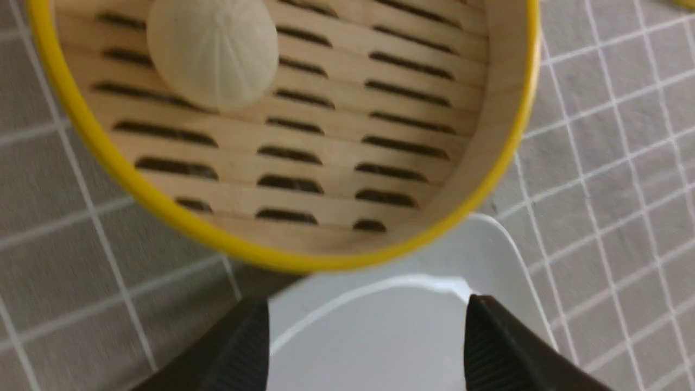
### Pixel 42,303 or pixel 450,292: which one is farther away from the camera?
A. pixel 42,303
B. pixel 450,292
B. pixel 450,292

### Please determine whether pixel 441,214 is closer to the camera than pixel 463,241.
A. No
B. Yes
B. Yes

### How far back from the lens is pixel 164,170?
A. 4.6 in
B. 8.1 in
B. 8.1 in

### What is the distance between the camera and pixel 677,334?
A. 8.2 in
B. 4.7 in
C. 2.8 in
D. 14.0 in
D. 14.0 in

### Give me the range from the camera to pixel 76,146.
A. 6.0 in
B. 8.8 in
B. 8.8 in

